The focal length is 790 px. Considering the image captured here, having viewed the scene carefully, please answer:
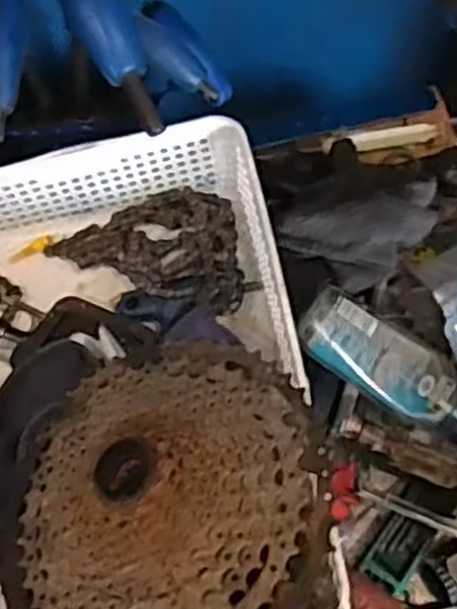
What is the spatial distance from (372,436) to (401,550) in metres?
0.08

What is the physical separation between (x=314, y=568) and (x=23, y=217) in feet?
1.08

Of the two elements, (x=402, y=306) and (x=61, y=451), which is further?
(x=402, y=306)

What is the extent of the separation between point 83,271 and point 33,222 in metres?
0.06

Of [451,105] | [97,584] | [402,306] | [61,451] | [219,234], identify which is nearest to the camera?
[97,584]

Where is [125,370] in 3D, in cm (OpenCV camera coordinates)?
(-6.4, 4.0, 49.6)

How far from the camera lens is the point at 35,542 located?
0.45 m

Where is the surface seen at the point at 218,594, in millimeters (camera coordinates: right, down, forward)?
(-6, 137, 402)

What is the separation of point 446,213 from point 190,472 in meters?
0.37

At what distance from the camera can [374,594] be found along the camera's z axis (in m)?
0.50

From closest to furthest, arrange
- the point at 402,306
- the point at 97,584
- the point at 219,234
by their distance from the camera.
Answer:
1. the point at 97,584
2. the point at 219,234
3. the point at 402,306

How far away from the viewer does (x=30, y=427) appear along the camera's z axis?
19.63 inches

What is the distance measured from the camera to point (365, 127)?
722 millimetres

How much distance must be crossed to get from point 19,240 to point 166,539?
0.946ft

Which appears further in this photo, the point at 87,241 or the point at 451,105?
the point at 451,105

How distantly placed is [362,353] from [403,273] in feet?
0.39

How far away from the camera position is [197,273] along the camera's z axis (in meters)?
0.56

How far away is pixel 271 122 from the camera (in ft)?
2.33

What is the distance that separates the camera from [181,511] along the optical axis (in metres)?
0.41

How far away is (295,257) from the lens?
62.3cm

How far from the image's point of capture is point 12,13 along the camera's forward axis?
44.2 centimetres

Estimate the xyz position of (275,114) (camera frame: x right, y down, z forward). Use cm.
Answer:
(4.3, -17.2, 70.4)

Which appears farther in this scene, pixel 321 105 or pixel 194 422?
pixel 321 105
